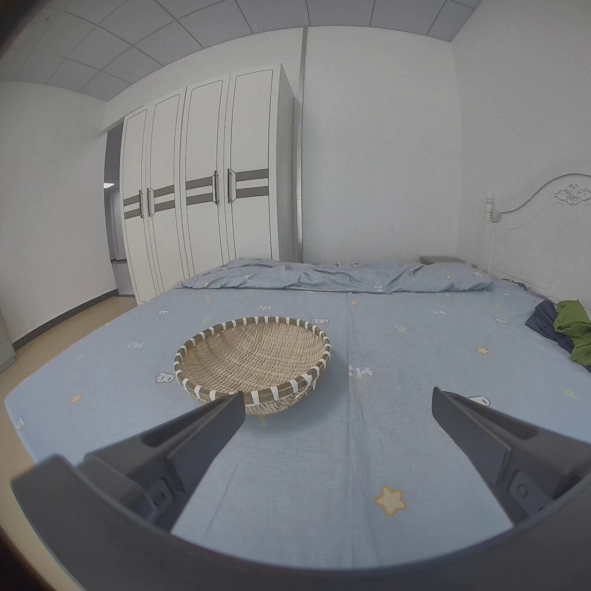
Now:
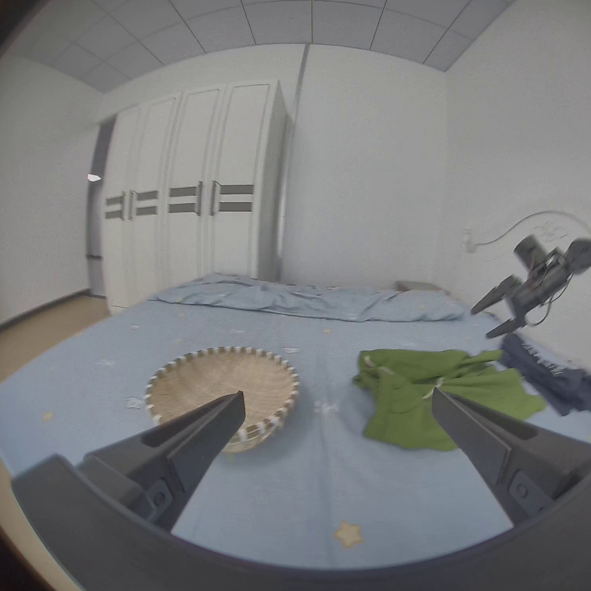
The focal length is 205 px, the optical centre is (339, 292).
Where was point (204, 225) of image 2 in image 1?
[223, 214]
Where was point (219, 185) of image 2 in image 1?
[234, 173]
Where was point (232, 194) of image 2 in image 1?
[248, 180]
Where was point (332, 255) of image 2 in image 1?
[353, 234]
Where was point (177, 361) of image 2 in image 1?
[206, 332]
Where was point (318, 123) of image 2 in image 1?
[327, 103]
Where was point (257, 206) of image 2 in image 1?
[273, 189]
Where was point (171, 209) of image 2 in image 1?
[189, 201]
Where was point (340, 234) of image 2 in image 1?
[360, 213]
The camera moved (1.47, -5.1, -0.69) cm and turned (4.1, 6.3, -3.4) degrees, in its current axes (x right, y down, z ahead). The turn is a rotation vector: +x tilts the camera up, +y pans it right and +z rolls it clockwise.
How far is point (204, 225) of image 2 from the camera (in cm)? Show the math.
In image 1: (223, 214)
Lens distortion: too large to triangulate
Depth ≈ 123.5 cm
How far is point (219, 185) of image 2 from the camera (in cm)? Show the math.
In image 1: (234, 173)
Lens distortion: too large to triangulate
Depth ≈ 118.0 cm
